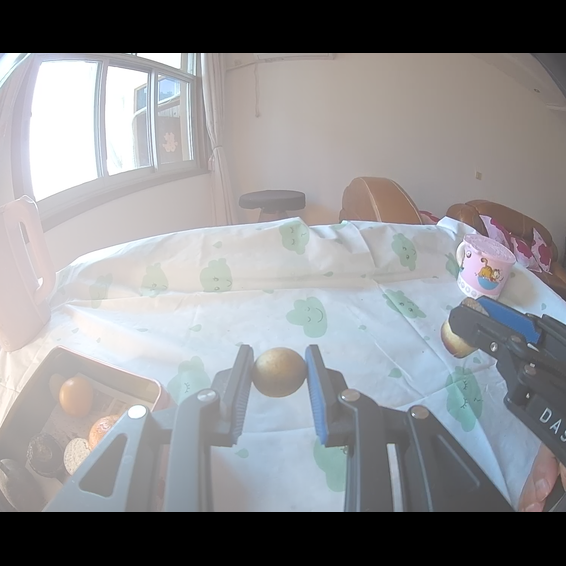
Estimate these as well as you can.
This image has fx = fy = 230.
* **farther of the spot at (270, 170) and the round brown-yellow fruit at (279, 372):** the spot at (270, 170)
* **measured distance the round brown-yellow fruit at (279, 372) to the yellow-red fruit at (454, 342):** 0.11 m
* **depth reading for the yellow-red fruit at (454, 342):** 0.11 m
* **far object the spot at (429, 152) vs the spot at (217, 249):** the spot at (429, 152)
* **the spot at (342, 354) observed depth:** 0.20 m
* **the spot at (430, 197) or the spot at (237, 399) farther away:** the spot at (430, 197)
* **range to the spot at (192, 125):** 1.67 m
